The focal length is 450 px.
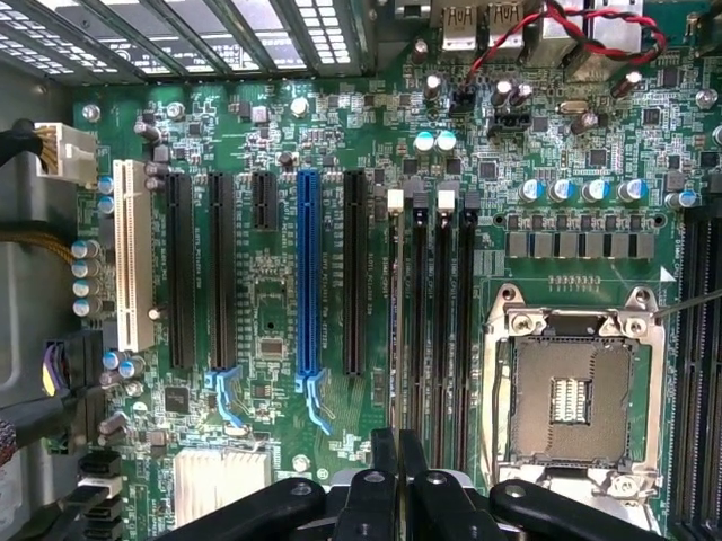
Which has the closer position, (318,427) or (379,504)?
(379,504)

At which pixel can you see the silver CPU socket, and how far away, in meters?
(570, 395), 0.196 meters

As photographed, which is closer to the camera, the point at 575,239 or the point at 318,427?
the point at 575,239

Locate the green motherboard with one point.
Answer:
(270, 306)

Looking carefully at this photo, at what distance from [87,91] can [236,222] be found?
3.76 inches

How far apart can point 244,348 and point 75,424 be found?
8.2cm

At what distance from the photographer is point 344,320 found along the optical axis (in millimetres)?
197

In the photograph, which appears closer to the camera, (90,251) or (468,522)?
(468,522)

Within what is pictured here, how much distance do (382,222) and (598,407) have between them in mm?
126

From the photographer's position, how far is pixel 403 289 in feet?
0.651

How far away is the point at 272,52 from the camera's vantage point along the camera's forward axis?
178 mm

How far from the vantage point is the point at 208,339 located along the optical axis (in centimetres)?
21.1

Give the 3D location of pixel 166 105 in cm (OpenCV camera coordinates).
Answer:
(-9.1, -8.0, 20.6)

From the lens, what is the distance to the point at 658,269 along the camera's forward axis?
189mm

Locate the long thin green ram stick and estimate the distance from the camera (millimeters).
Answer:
(396, 327), 200 millimeters

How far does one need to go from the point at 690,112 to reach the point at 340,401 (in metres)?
0.197

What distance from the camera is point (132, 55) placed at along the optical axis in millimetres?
180

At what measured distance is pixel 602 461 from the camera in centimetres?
19.6

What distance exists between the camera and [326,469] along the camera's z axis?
0.211m

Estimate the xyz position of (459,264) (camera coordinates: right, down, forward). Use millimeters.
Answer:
(44, -5, 195)
